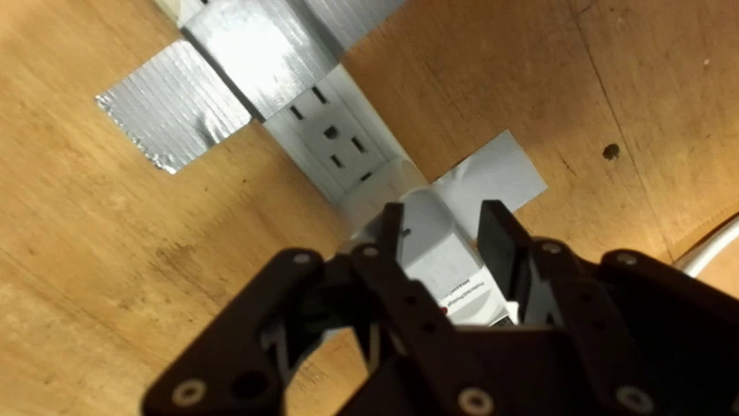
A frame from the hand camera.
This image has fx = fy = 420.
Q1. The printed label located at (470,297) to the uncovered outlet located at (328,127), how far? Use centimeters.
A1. 12.3 centimeters

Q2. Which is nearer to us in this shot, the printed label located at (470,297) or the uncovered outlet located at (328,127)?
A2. the uncovered outlet

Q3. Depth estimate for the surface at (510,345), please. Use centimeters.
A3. 9.4 centimeters

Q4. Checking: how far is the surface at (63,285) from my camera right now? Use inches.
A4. 9.2 inches

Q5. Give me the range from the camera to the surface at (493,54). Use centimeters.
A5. 21.4 centimeters

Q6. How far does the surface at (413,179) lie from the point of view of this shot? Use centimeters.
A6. 20.4 centimeters

